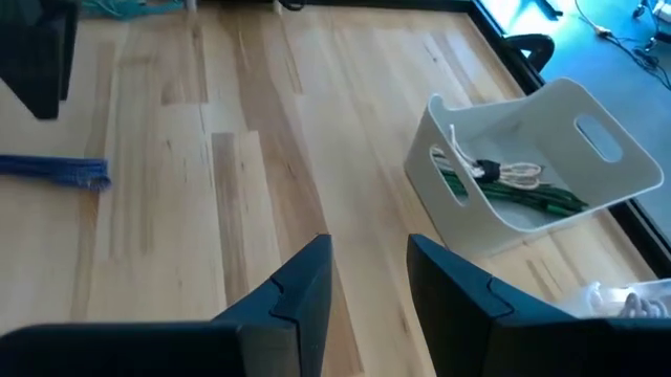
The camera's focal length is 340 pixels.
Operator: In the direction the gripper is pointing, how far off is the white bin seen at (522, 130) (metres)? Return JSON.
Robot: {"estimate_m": 0.304}
